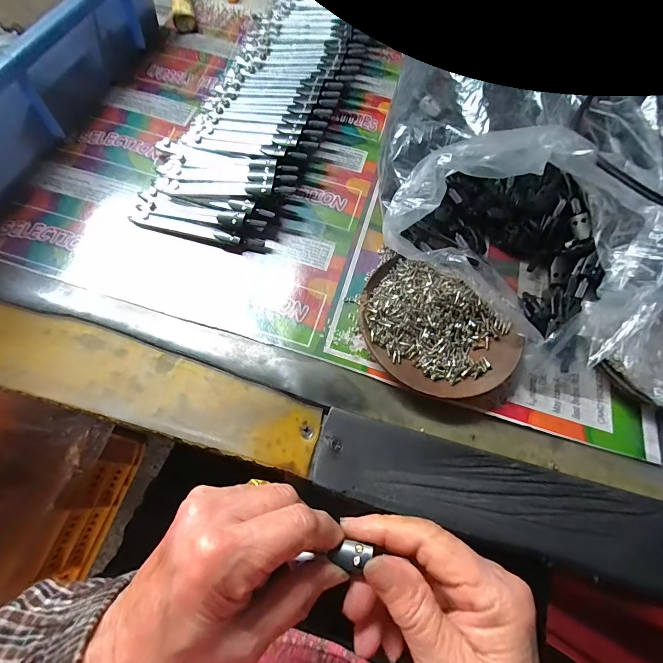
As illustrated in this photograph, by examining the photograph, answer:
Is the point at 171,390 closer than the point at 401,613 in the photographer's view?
No

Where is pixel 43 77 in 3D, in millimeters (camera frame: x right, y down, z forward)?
(-227, -200, 271)

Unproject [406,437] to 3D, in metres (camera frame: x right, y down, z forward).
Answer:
(0.049, 0.068, 0.246)

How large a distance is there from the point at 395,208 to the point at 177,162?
19.0 cm

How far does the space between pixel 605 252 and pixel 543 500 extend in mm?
188

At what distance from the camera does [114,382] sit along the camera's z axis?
24.6cm

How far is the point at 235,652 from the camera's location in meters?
0.16

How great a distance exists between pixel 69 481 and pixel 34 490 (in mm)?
48

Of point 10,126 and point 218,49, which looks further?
point 218,49

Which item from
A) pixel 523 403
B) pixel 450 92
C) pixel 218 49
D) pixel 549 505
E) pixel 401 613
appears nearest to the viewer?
pixel 401 613

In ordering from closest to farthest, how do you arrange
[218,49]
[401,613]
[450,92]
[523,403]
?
[401,613]
[523,403]
[450,92]
[218,49]

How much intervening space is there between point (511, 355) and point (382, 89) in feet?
1.02

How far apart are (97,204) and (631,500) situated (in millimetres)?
442

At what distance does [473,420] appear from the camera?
0.855 ft

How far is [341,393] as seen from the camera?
0.26 meters

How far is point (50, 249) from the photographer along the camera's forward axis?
279mm

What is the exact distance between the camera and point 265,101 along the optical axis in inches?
13.05

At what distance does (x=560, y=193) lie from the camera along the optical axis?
312 mm

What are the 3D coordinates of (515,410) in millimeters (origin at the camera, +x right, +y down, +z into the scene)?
(128, 54, 265)

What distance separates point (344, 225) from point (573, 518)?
0.26m

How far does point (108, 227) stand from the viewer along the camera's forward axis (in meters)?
0.29

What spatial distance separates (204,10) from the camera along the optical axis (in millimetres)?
413

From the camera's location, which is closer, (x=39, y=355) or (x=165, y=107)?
(x=39, y=355)
